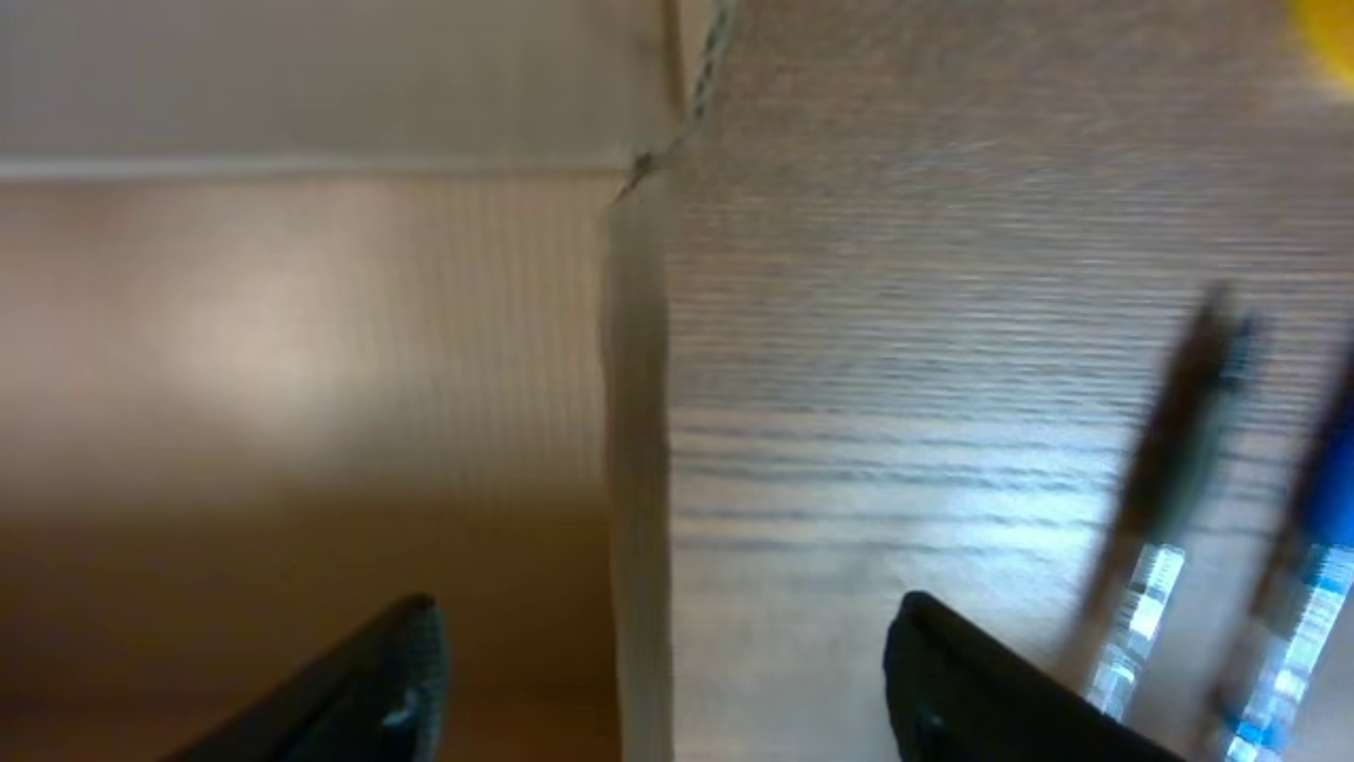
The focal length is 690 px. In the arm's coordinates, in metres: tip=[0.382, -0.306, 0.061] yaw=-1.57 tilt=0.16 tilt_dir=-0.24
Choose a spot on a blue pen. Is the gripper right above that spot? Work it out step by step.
Blue pen: at (1266, 676)
Spot straight below the gripper: (665, 439)
Gap right in the picture: about 0.164 m
Gap up in the picture: about -0.070 m
Picture right, in the arm's axes = (cos(yaw), sin(yaw)) = (cos(-1.57), sin(-1.57)) = (0.001, -1.000)
Picture up, in the arm's axes = (-sin(yaw), cos(yaw)) = (1.000, 0.001)
Move = gap right * picture right + gap up * picture up = 0.164 * (0.001, -1.000) + (-0.070) * (1.000, 0.001) = (-0.070, -0.164) m
New position = tip + move = (0.382, -0.306) + (-0.070, -0.164) = (0.312, -0.470) m
Length of the move = sqrt((-0.070)^2 + (-0.164)^2) = 0.178 m
Lined up (within 0.02 m)? 0.178 >= 0.02, so no
